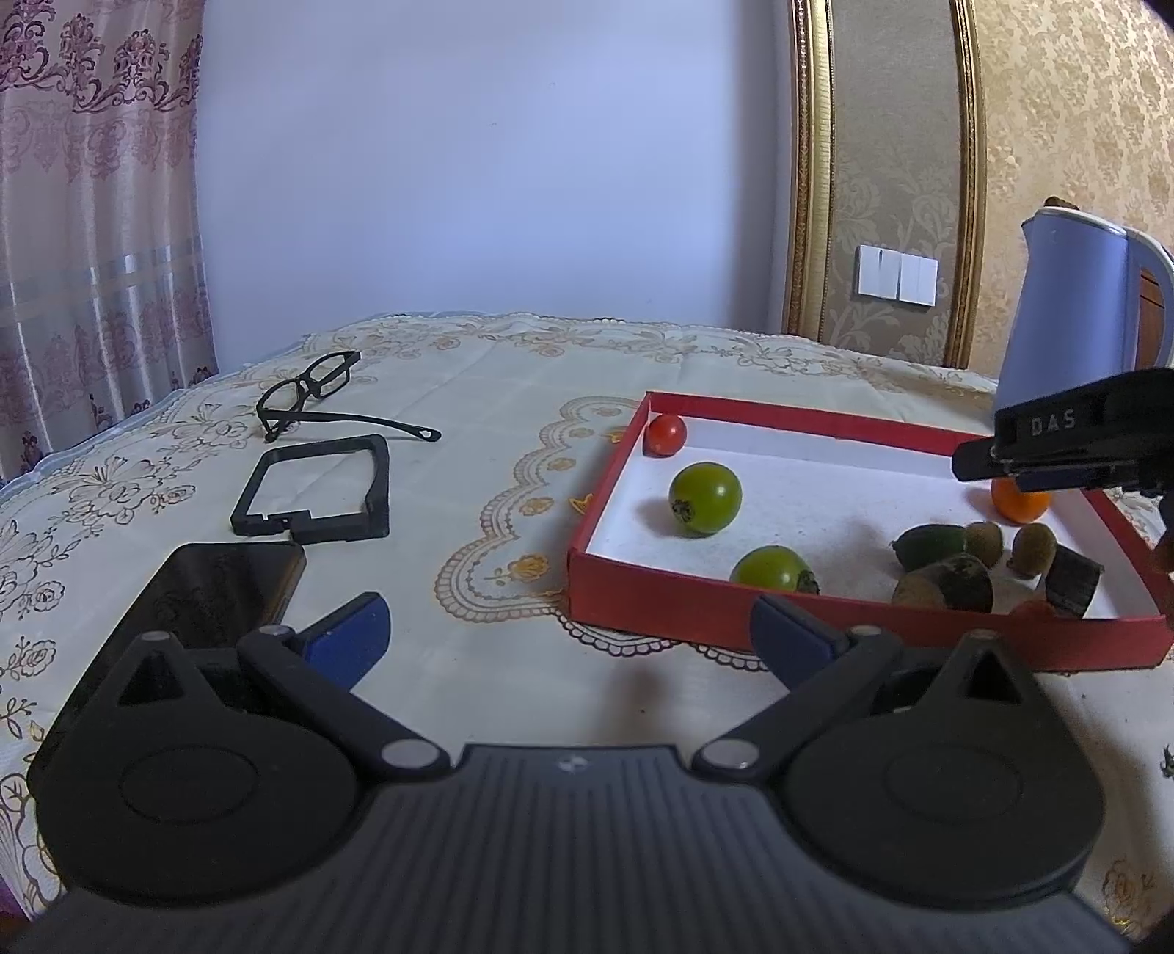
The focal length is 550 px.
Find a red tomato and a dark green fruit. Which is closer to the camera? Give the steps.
Red tomato: pixel (666, 432), depth ≈ 33.3 cm
Dark green fruit: pixel (706, 492), depth ≈ 24.8 cm
Compare the depths: 24.8 < 33.3
Closer: dark green fruit
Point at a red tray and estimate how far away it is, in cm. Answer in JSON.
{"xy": [829, 485], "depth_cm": 30.4}
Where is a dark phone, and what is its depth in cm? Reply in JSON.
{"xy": [210, 594], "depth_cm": 19.6}
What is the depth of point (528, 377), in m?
0.492
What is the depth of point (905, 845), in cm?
3.9
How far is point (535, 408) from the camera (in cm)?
42.4
